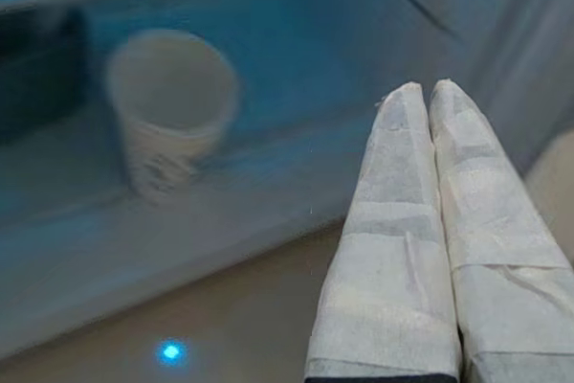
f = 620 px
[request] Find the white cup in the camera frame (x right, y down, z forward) and report its coordinates in millimetres.
[reply] [-119, -15, 365]
